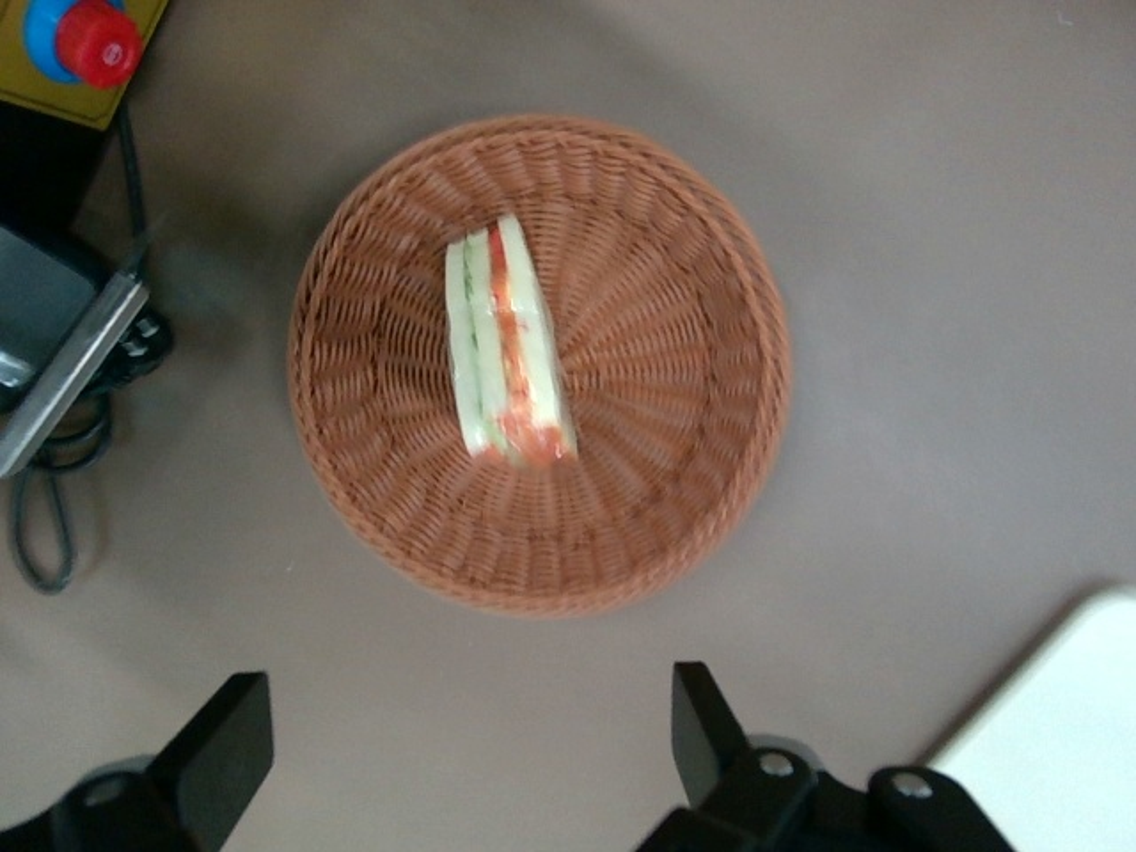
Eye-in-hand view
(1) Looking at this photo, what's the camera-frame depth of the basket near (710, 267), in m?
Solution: Estimated at 0.410 metres.
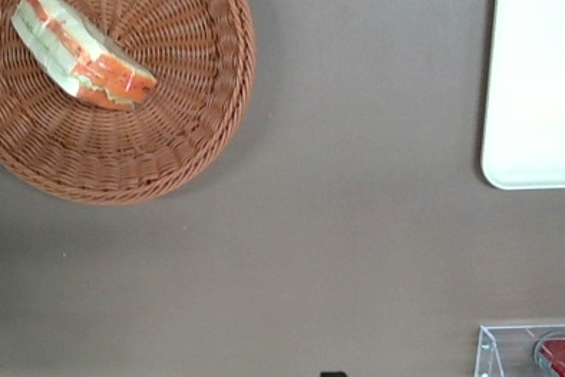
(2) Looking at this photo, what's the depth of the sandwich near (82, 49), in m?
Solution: Estimated at 0.508 metres.
